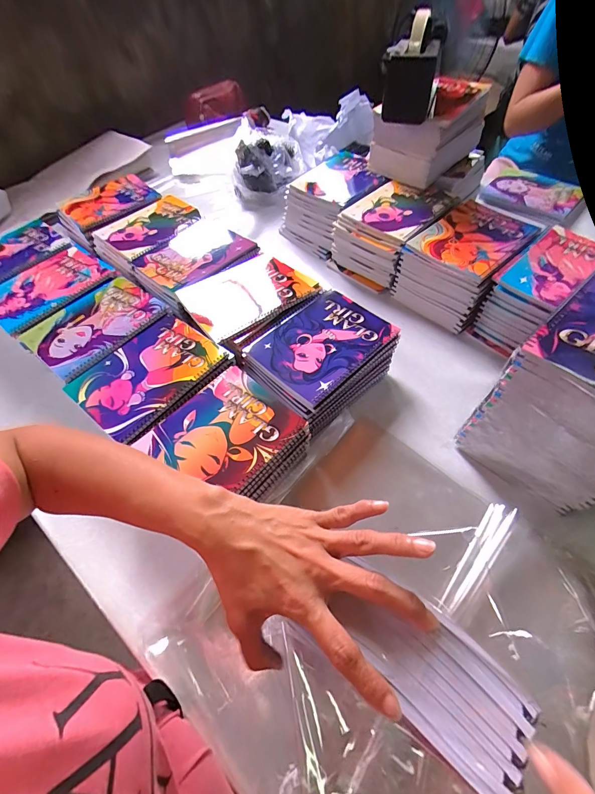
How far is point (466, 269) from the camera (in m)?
0.596
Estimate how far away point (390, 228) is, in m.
0.665
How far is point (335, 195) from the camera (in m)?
0.738
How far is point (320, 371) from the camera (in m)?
0.526
